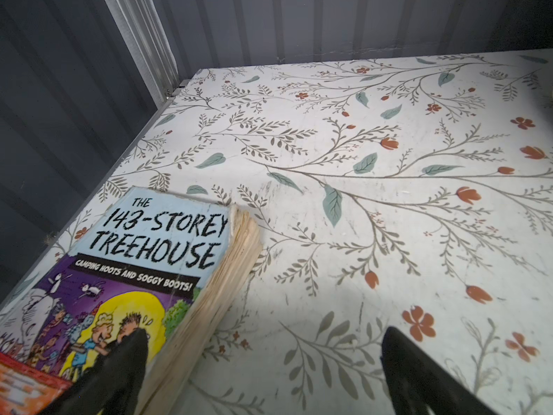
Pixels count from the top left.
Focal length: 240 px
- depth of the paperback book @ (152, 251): 6.0 in
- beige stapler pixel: not found
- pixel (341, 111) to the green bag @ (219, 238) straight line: not in frame
